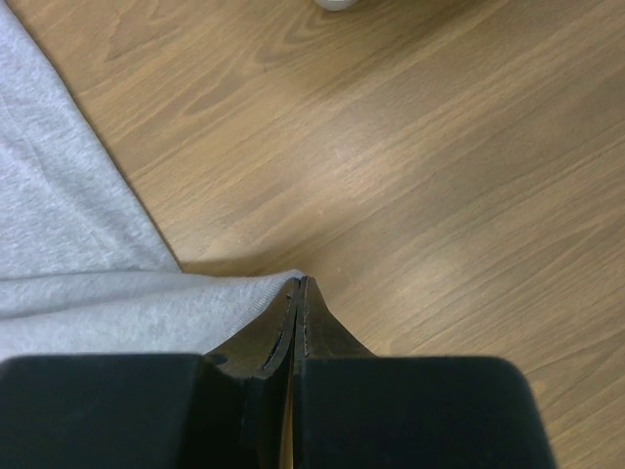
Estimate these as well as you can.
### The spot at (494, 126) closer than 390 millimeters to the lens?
Yes.

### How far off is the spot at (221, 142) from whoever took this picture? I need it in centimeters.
Estimated at 25.5 centimeters.

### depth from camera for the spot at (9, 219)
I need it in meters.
Approximately 0.257 meters.

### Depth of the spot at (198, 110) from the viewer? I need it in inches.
It's 10.0 inches away.

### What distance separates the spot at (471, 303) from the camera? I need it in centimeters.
26.1 centimeters from the camera.

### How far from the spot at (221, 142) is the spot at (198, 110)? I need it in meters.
Close to 0.025 meters.

